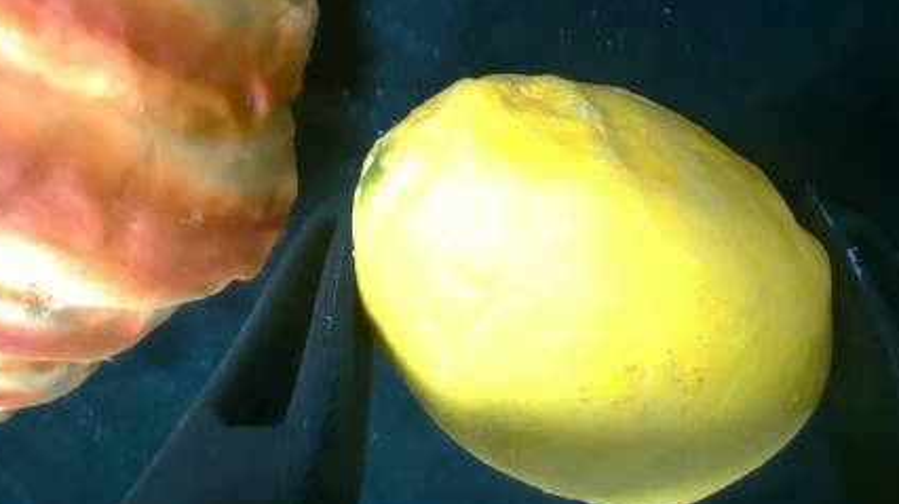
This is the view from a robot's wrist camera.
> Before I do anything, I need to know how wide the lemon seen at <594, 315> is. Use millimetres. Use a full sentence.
In reality, the lemon seen at <594, 315> is 59mm wide.
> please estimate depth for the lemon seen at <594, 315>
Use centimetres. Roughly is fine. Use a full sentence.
The distance between the lens and the lemon seen at <594, 315> is 9cm.
